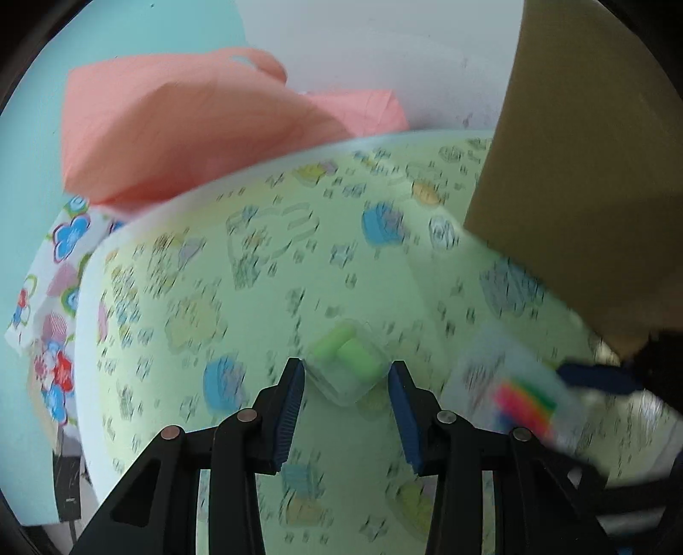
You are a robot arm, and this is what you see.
The distance from the camera to the spot at pixel x=223, y=150 is 6.6 in.
The distance from the camera to the spot at pixel x=183, y=303 is 5.5 in.
The distance from the camera to the spot at pixel x=236, y=404 is 4.7 in.
